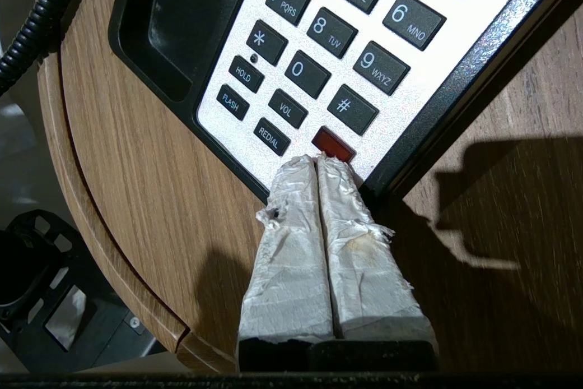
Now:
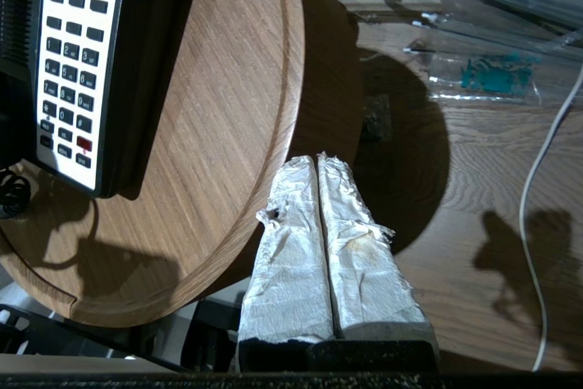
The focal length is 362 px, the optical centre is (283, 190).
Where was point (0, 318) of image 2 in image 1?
[37, 227]
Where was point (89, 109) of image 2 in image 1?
[386, 91]
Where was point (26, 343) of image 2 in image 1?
[64, 271]
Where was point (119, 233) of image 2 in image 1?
hidden
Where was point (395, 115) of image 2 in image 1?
hidden
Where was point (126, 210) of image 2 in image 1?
hidden
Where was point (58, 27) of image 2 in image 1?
out of view
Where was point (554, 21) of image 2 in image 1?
out of view
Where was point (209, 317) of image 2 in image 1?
hidden
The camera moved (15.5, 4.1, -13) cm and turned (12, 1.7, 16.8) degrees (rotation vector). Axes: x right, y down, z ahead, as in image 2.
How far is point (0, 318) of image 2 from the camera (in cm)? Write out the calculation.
Same point in image 1: (37, 227)
Lens distortion: small
Corrected for the turn = (37, 227) rotated by (-12, -1.7, -16.8) degrees = (38, 386)
Disparity in y = 386 - 318 = 68 px
Pixels from centre = 386 - 190 = 196 px
Depth = (focal length × move down - pixels from centre × move ahead) / disparity = (362 × 4.1 - 196 × (-13)) / 68 = (1484.2 - (-2548)) / 68 = 4032.2 / 68 = 59.3 cm
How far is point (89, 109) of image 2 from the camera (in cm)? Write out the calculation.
Same point in image 1: (386, 91)
Lens distortion: small
Corrected for the turn = (386, 91) rotated by (-12, -1.7, -16.8) degrees = (350, 146)
Disparity in x = 350 - 89 = 261 px
Pixels from centre = 350 - 283 = 67 px
Depth = (focal length × move right - pixels from centre × move ahead) / disparity = (362 × 15.5 - 67 × (-13)) / 261 = (5611 - (-871)) / 261 = 6482 / 261 = 24.8 cm
